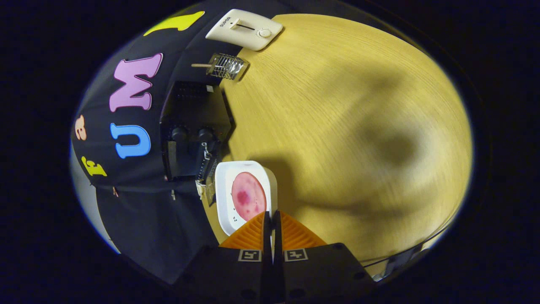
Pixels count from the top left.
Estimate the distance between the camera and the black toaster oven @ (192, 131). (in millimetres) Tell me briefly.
Maybe 275 mm.
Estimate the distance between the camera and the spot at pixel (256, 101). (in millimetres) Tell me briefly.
Maybe 279 mm.
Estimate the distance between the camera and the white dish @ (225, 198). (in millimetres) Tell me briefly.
Maybe 248 mm.
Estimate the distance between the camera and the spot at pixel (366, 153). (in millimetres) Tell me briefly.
Maybe 137 mm.
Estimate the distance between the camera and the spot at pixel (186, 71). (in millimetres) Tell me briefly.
Maybe 406 mm.
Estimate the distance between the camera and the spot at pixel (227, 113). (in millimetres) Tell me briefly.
Maybe 335 mm.
